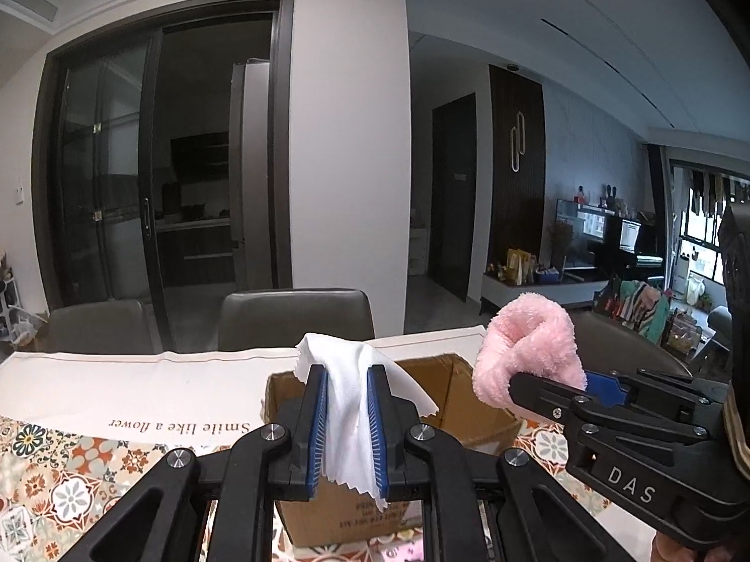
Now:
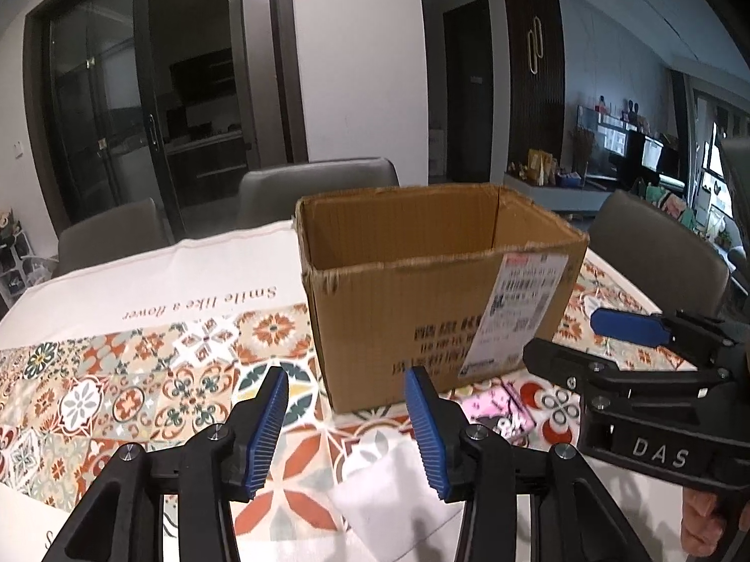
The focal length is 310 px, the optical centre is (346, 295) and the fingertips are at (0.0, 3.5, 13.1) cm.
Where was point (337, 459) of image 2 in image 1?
out of view
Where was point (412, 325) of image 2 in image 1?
[354, 503]
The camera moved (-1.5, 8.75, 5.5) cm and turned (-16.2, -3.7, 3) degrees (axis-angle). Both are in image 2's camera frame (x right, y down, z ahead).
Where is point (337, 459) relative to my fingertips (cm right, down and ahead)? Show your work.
In image 1: out of view, so can't triangulate
Estimated depth: about 23.0 cm
Right of the camera: about -0.7 cm
Down from the camera: about 13.5 cm
From the fingertips = (right, down, depth) - fingertips = (-0.7, 13.5, 23.0) - (0.0, 3.5, 13.1) = (-0.7, 10.0, 9.9) cm
Would closing now pinch that exact spot? no
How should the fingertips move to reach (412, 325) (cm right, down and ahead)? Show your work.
In image 1: (354, 503)
Lens distortion: too large to triangulate
Estimated depth: about 20.8 cm
Right of the camera = (x - centre x) * depth / focal length = (412 - 346) * 20.8 / 310 = 4.4 cm
Down from the camera = (y - centre y) * depth / focal length = (325 - 295) * 20.8 / 310 = 2.0 cm
From the fingertips = (right, down, depth) - fingertips = (4.4, 2.0, 20.8) - (0.0, 3.5, 13.1) = (4.4, -1.5, 7.7) cm
Would closing now pinch that exact spot? no
